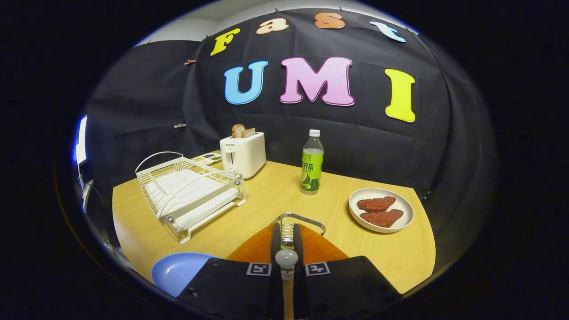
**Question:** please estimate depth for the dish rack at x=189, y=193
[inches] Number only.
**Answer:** 15.1

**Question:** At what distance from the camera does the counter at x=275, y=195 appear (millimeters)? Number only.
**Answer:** 441

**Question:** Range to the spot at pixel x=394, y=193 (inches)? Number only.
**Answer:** 14.5

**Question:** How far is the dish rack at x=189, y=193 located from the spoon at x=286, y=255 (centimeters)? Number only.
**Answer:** 44.3

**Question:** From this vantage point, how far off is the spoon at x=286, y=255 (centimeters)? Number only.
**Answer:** 7.6

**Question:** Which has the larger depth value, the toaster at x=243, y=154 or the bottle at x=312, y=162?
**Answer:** toaster

